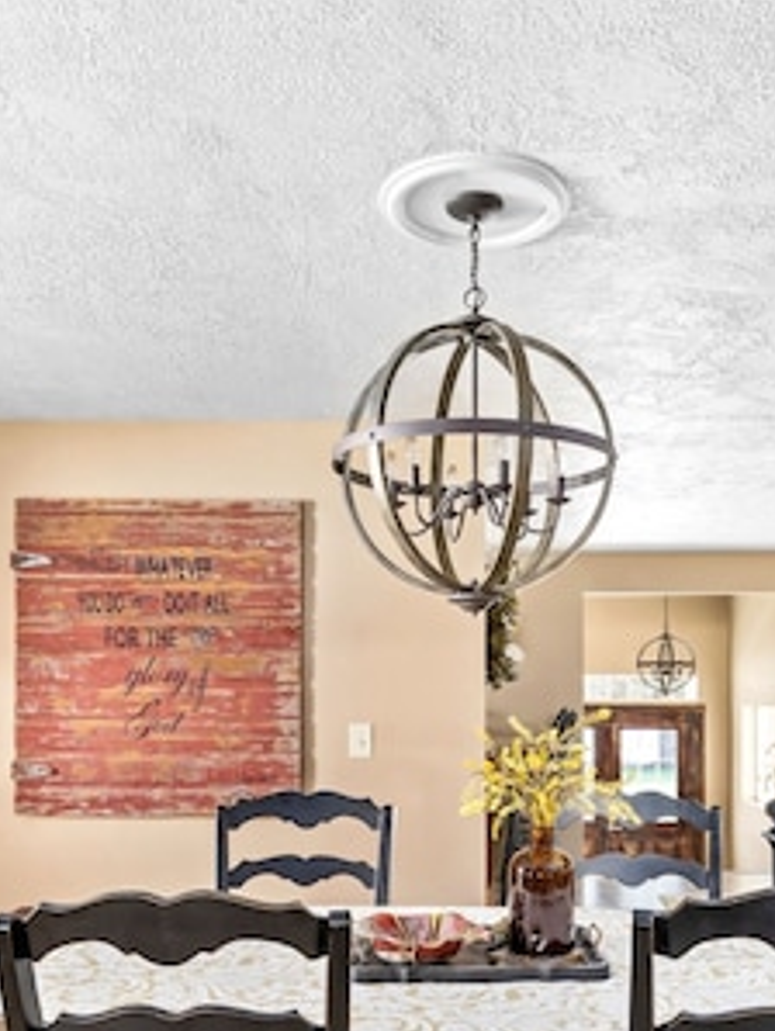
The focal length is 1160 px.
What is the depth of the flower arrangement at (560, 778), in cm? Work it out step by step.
Edges: (463, 815), (636, 815)
True span ≈ 34.1 cm
Apparent span = 636 - 463 = 173 px
Depth = focal length × true span / apparent span = 1160 × 34.1 / 173 = 228.6 cm
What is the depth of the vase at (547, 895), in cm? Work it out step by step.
Edges: (544, 834), (544, 956)
True span ≈ 23.7 cm
Apparent span = 956 - 834 = 122 px
Depth = focal length × true span / apparent span = 1160 × 23.7 / 122 = 225.3 cm
